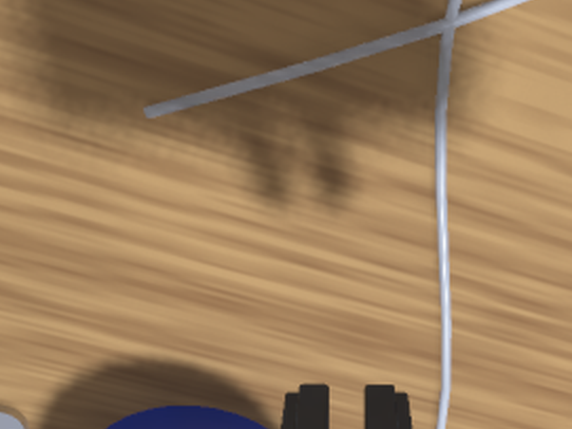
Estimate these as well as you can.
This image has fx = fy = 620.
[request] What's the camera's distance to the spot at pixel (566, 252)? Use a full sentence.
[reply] In this image, the depth of the spot at pixel (566, 252) is roughly 19.0 centimetres.
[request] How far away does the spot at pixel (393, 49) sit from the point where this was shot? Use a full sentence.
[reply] The estimated depth of the spot at pixel (393, 49) from the camera is 17.3 centimetres.
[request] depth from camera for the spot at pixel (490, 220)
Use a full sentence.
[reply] The z-distance from the camera to the spot at pixel (490, 220) is 18.8 centimetres.
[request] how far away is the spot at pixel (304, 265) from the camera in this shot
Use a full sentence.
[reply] From the viewpoint of this photo, the spot at pixel (304, 265) is 19.9 centimetres away.
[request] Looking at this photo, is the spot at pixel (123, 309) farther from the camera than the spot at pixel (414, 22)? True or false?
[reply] true
